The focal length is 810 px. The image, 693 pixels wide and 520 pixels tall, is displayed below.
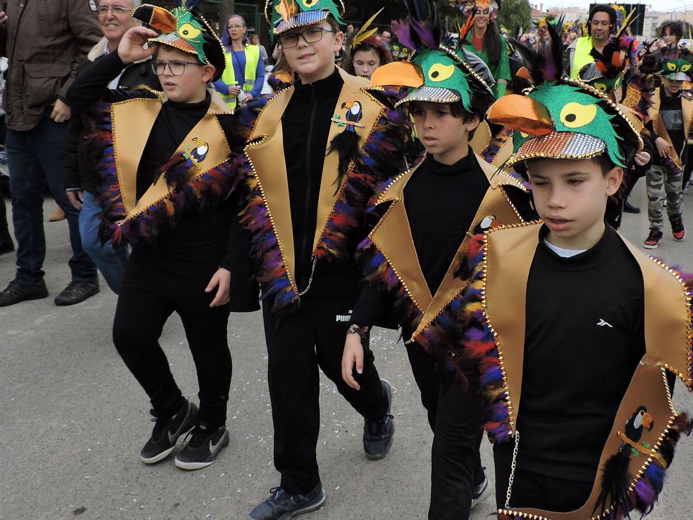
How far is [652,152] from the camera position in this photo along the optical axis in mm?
5504

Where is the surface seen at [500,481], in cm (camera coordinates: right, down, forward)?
(41, 59, 216)

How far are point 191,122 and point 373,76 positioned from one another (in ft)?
3.42

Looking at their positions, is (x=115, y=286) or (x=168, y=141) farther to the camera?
(x=115, y=286)

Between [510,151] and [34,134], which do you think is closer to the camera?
[510,151]

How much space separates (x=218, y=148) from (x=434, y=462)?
1.53m

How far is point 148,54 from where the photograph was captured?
404 cm

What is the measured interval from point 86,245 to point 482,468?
2.62 m

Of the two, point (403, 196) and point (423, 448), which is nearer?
point (403, 196)

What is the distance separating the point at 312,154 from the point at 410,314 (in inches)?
28.4

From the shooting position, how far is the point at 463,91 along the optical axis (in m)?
2.52

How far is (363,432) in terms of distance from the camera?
12.7 feet

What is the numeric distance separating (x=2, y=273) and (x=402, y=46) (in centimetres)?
474

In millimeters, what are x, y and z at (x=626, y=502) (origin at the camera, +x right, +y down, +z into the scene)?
(691, 598, 2007)

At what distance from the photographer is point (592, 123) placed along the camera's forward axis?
1.95 metres

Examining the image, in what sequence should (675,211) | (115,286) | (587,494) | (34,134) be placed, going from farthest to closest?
(675,211)
(34,134)
(115,286)
(587,494)

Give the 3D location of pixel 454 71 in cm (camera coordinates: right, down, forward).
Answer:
(34, -60, 254)

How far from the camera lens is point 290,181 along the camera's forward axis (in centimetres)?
301

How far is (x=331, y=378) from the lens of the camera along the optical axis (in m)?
3.17

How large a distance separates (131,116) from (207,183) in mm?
494

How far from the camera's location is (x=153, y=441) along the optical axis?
363 centimetres

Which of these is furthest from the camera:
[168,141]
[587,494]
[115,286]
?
[115,286]

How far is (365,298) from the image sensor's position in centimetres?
270
